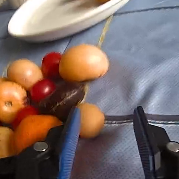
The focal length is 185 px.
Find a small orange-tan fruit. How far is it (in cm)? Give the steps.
Pixel: (90, 119)
Edge pixels: (90, 103), (92, 137)
Size in pixels = √((92 − 90)² + (137 − 103)²) = 34 px
Actual size ≈ 2.7 cm
Depth = focal length × actual size ÷ size in pixels = 185 × 2.7 ÷ 34 = 14.7 cm
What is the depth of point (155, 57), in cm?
18.5
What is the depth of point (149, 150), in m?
0.071
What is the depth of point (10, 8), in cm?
52.2
